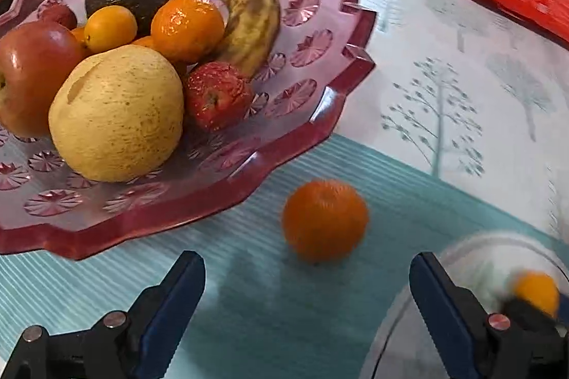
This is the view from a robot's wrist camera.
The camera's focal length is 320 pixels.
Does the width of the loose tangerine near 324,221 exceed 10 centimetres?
no

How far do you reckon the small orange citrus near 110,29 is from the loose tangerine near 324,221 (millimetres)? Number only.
163

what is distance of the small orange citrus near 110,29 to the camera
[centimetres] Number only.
14.8

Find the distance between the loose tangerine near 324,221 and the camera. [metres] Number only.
0.134

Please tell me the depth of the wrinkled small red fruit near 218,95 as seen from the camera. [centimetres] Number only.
13.6

